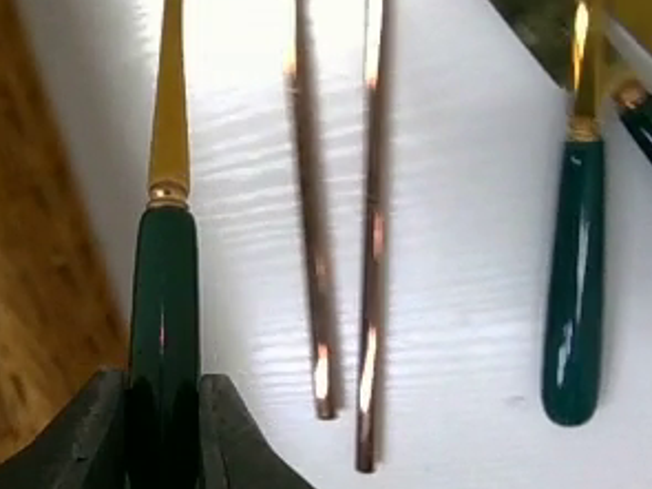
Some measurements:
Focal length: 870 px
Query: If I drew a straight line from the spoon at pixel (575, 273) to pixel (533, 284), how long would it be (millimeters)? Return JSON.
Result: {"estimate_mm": 15}
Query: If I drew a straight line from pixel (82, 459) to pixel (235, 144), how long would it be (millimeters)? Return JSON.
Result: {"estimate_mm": 173}
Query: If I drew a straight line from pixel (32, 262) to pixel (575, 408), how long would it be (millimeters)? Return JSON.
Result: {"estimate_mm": 160}
